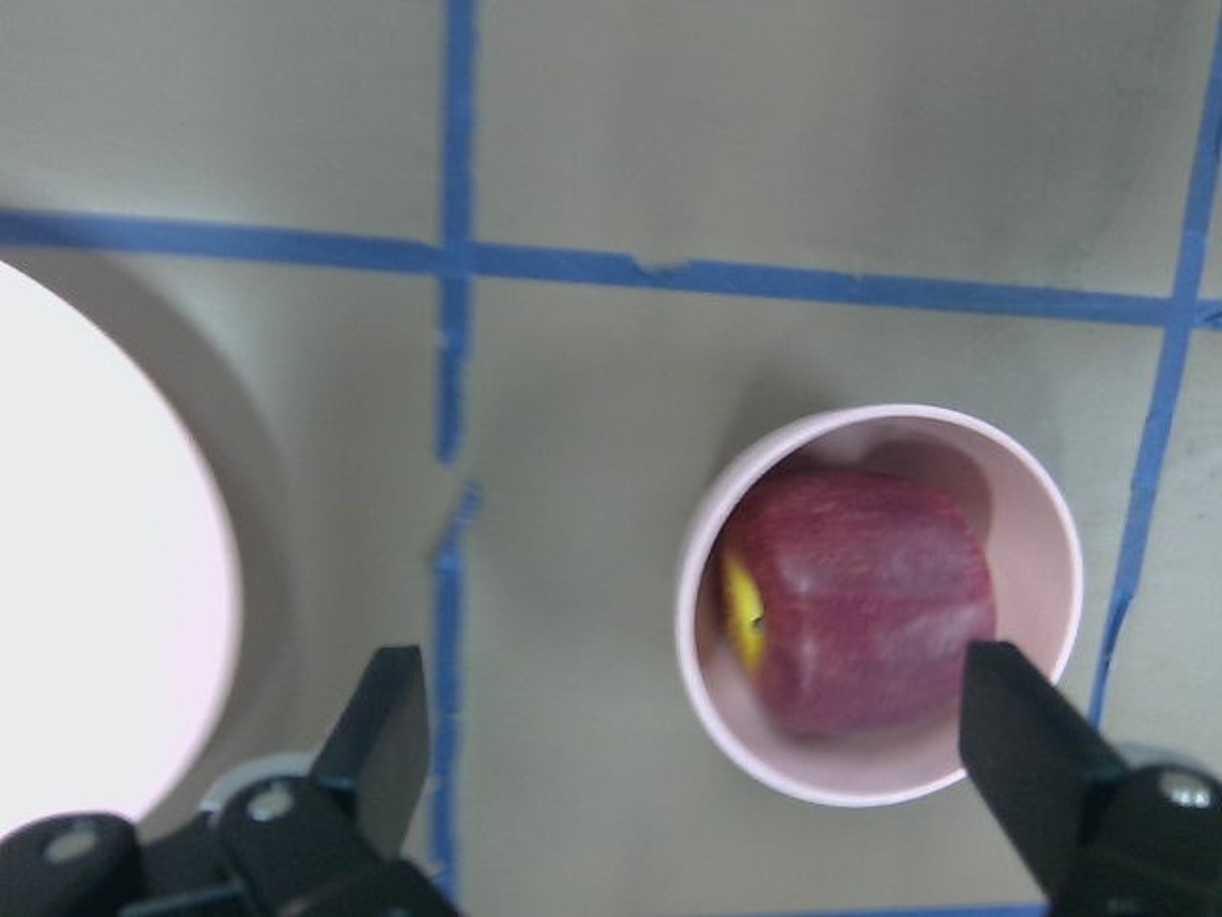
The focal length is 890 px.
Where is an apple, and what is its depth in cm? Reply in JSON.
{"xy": [854, 572], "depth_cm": 23.7}
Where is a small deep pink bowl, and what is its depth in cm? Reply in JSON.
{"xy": [940, 447], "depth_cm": 27.3}
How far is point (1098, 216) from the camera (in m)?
0.292
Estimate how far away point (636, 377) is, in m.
0.284
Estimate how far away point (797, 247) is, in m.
0.281
